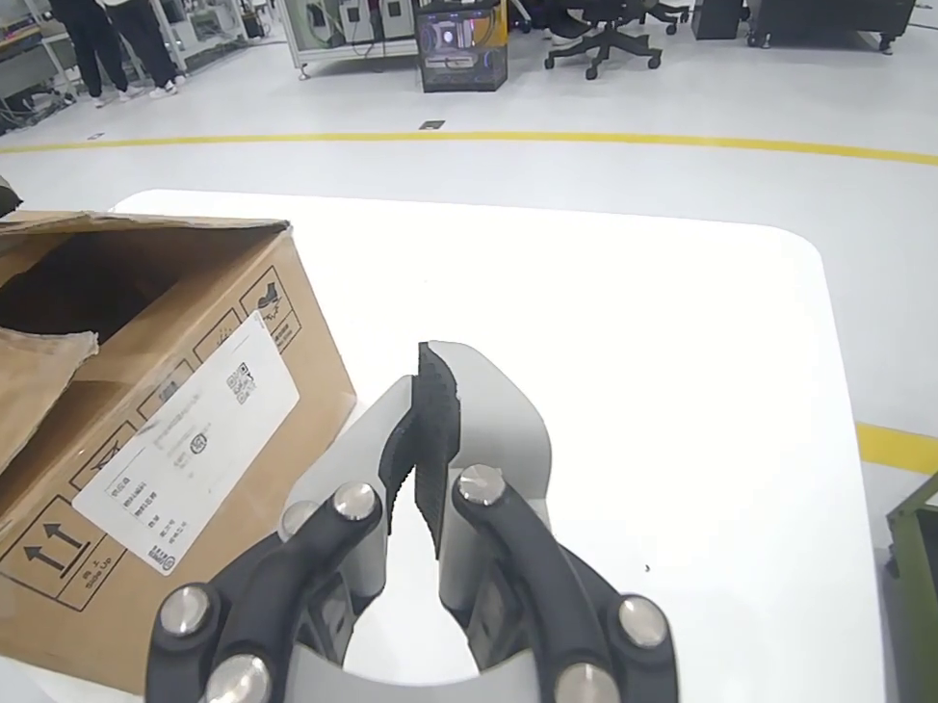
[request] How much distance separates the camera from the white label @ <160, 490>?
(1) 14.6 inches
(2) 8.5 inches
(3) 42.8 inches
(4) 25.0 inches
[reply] (2)
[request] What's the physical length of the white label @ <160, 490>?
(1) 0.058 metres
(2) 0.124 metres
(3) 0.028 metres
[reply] (2)
